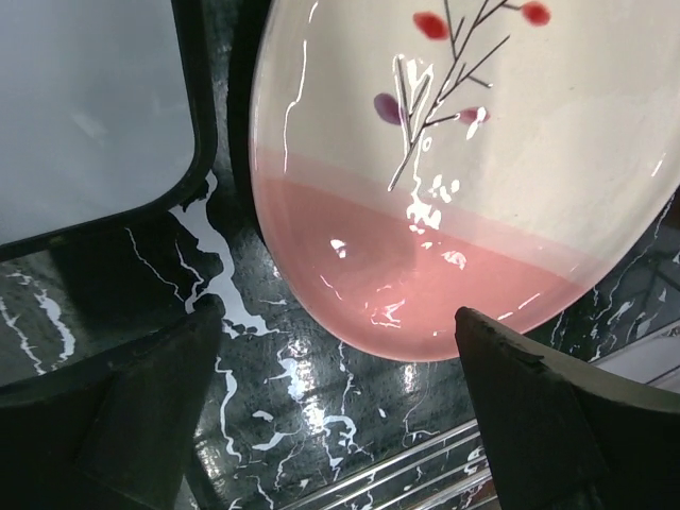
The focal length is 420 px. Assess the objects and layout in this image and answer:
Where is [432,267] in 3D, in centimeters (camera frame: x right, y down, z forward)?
(3.8, 0.3, 17.3)

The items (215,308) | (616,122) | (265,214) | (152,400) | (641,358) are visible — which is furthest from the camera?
(641,358)

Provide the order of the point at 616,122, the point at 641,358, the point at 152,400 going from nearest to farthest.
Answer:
the point at 152,400, the point at 616,122, the point at 641,358

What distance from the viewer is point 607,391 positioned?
0.244 ft

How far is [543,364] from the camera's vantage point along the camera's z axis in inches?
3.58

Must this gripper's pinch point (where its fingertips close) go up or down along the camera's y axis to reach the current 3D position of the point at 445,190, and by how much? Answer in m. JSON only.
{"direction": "up", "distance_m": 0.045}

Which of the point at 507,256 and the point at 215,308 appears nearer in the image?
the point at 215,308

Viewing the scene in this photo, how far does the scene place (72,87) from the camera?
76 millimetres

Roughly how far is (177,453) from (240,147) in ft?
0.30

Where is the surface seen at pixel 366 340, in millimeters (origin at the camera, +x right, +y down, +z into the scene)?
(10, 33, 170)

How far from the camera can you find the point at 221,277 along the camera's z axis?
0.14 metres

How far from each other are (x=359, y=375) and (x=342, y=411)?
0.080ft

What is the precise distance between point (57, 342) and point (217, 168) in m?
0.08

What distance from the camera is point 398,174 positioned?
144 mm

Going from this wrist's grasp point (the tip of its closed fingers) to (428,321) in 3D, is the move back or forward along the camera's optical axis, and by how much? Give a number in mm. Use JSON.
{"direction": "forward", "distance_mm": 39}

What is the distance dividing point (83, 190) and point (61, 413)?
0.05 m

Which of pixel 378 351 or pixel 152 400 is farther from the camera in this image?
pixel 378 351

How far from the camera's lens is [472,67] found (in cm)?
13.5

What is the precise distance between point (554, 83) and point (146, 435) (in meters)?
0.17

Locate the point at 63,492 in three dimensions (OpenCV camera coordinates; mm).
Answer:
(-47, 40, 69)

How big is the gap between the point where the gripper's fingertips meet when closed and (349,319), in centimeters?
1.6

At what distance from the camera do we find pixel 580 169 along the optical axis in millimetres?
180

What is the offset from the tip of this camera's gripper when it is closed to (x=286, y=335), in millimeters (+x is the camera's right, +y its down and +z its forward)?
(-21, 12, 21)

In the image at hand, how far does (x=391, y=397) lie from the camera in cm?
22.2

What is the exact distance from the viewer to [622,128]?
17.8 cm

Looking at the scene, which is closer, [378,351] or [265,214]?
[265,214]

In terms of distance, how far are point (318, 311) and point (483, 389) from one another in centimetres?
6.2
